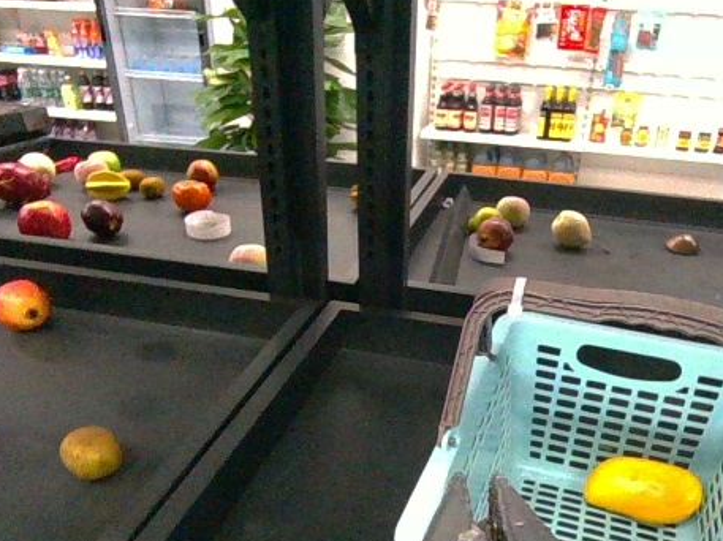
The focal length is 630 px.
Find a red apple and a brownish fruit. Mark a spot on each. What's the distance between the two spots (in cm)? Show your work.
Red apple: pixel (21, 302), depth ≈ 96.1 cm
Brownish fruit: pixel (90, 451), depth ≈ 68.4 cm
Difference in the image plane ≈ 31.5 cm
Depth difference = 96.1 - 68.4 = 27.7 cm
Distance = sqrt(difference in the image plane^2 + depth difference^2) = sqrt(31.5^2 + 27.7^2) = 41.9 cm
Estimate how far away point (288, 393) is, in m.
0.795
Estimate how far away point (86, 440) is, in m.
0.691
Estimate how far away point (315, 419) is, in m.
0.812
